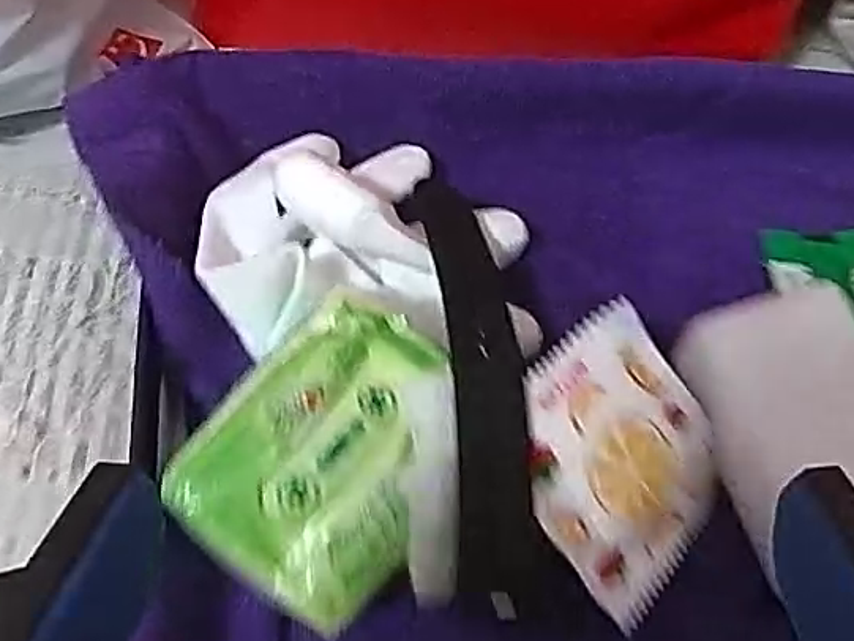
For a 200 millimetres opening, is the green packet at (288, 483) narrow enough? True or false?
=> true
What's the depth of the green packet at (288, 483) in this frame? Measure in mm.
=> 210 millimetres
